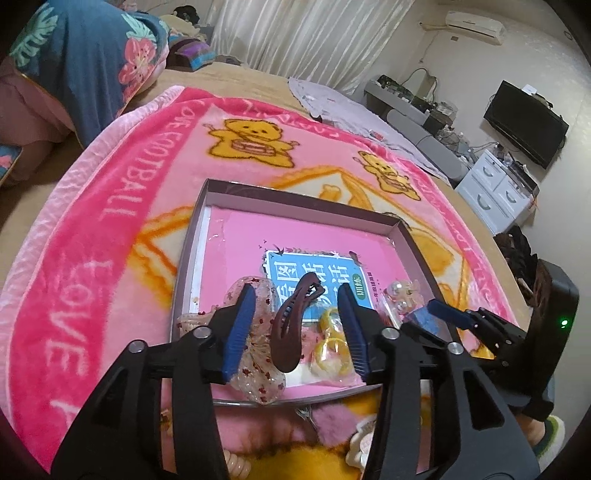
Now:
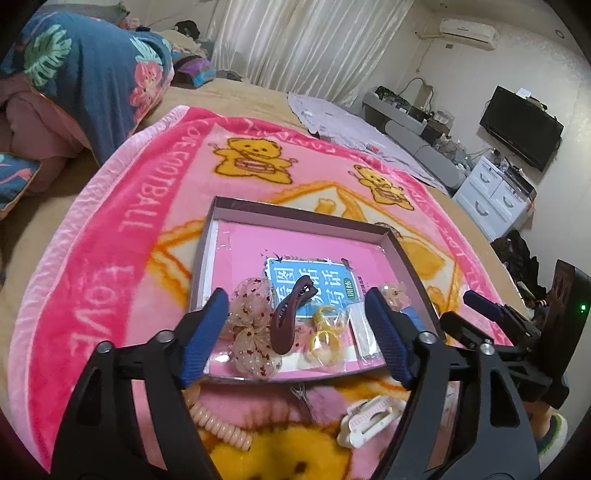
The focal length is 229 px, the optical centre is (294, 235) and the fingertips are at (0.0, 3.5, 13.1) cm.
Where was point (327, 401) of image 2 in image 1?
[336, 421]
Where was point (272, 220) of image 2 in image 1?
[271, 206]
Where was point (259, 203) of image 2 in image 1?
[258, 187]
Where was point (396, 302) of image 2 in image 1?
[410, 303]
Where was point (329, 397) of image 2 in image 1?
[338, 417]
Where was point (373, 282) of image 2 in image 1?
[384, 279]
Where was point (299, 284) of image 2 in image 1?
[304, 283]
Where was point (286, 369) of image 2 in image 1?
[290, 384]
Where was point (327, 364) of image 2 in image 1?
[336, 377]
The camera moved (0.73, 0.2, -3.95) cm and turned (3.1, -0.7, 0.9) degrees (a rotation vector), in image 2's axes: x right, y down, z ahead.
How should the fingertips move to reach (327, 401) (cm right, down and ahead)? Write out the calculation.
Match in image 1: (336, 421)
Lens distortion: too large to triangulate
Estimated depth ≈ 15.6 cm
Right of the camera ≈ 2.8 cm
Down from the camera ≈ 14.2 cm
From the fingertips = (right, down, depth) - fingertips = (2.8, 14.2, 15.6) - (0.0, 3.5, 13.1) = (2.8, 10.7, 2.5) cm
If I closed now, would that point be between the fingertips? no
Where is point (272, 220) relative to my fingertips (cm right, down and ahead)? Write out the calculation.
Match in image 1: (271, 206)
Lens distortion: small
With the camera's turn undone = (271, 206) rotated by (-3.1, 0.7, -0.9) degrees = (274, 219)
Shift in x = 274 - 272 = 2 px, too small to triangulate
Estimated depth ≈ 32.8 cm
Right of the camera ≈ -3.3 cm
Down from the camera ≈ -2.2 cm
From the fingertips = (right, down, depth) - fingertips = (-3.3, -2.2, 32.8) - (0.0, 3.5, 13.1) = (-3.3, -5.7, 19.7) cm
If I closed now, would that point be between the fingertips? no
